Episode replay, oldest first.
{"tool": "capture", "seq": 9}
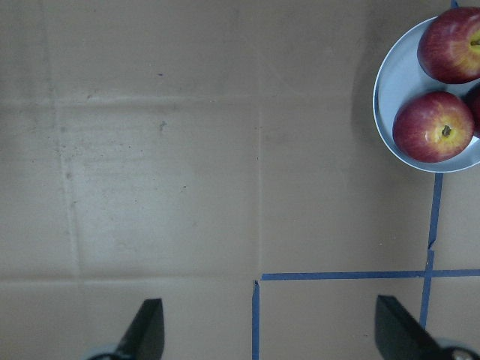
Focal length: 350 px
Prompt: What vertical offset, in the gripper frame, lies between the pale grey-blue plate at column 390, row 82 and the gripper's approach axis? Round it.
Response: Up by 15 cm

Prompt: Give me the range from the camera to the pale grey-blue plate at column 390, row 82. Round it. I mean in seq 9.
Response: 42 cm

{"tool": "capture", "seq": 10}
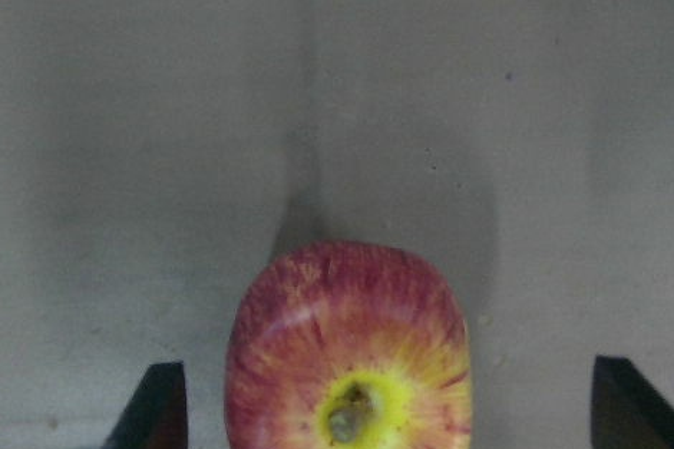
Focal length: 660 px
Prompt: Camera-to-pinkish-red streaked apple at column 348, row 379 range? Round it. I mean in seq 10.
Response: 14 cm

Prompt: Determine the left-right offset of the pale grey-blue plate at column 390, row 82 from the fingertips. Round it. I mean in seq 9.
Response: Right by 17 cm

